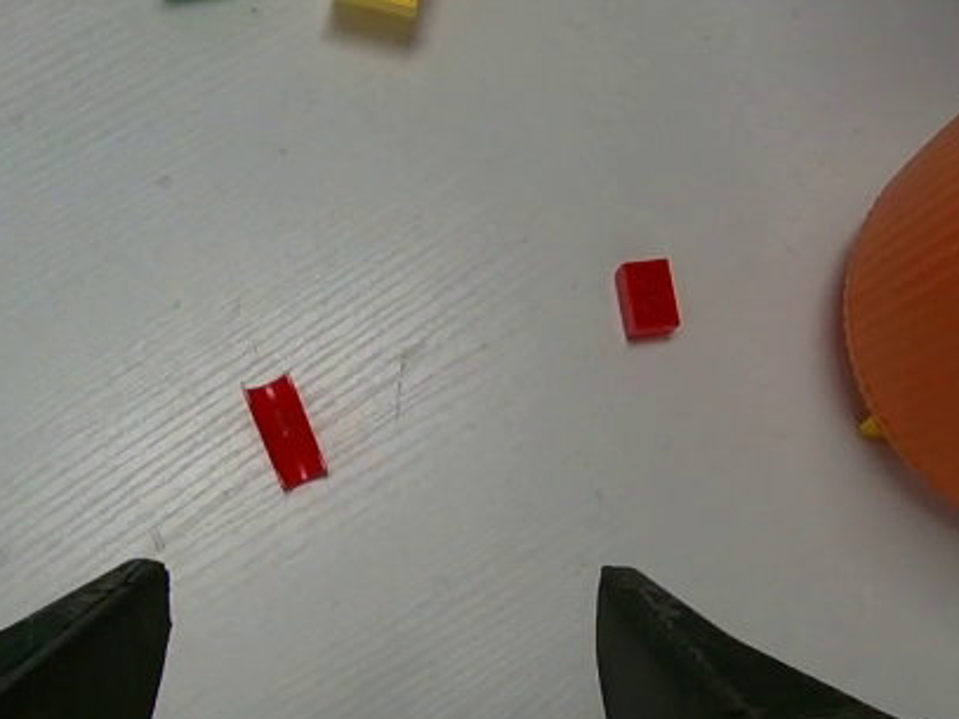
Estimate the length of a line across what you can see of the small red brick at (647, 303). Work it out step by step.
True size: about 2.7 cm
Edge pixels: (639, 262), (655, 340)
Size in the image = sqrt((655 - 639)^2 + (340 - 262)^2) = 80 px
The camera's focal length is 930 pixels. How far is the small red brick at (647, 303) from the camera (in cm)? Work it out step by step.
Distance from the camera = focal length * true size / size in the image = 930 * 2.7 / 80 = 31.4 cm
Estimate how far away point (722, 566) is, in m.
0.307
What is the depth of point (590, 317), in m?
0.316
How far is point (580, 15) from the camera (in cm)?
33.3
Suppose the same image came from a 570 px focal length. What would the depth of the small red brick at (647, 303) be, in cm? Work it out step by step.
Distance from the camera = focal length * true size / size in the image = 570 * 2.7 / 80 = 19.2 cm
